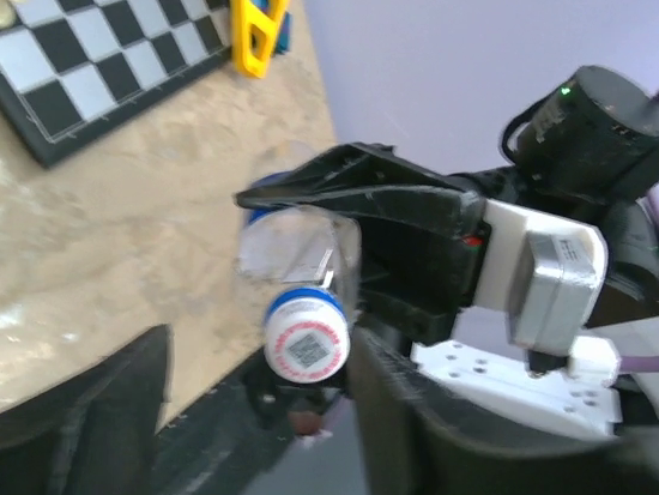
Input: Would a gripper starting at the left edge of the image have more or less risk of hitting the chessboard at (103, 43) than one at the right edge? Return JSON.
Output: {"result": "more"}
Input: Ignoring the half of the frame that the part of the chessboard at (103, 43) is in, which half remains to look at, right or left? Return JSON.
Output: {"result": "right"}
